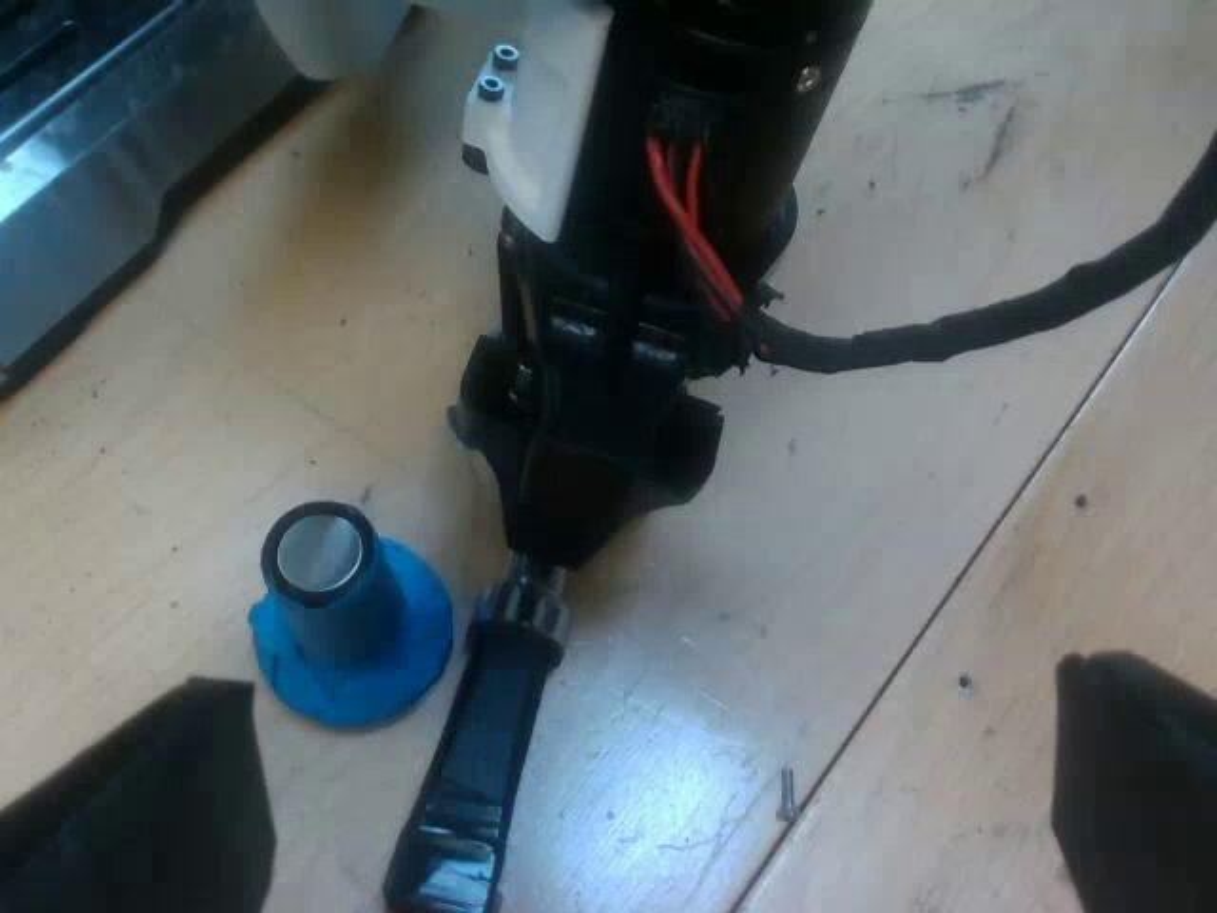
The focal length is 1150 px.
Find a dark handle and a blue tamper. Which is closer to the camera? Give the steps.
Dark handle: pixel (476, 761), depth ≈ 28.1 cm
Blue tamper: pixel (350, 609), depth ≈ 25.4 cm
Depths: 25.4 < 28.1
Closer: blue tamper
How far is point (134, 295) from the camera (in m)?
0.34
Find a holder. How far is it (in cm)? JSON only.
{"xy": [366, 672], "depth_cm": 29.0}
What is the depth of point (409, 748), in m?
0.30
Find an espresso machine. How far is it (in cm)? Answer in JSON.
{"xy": [86, 172], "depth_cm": 30.3}
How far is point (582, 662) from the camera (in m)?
0.32
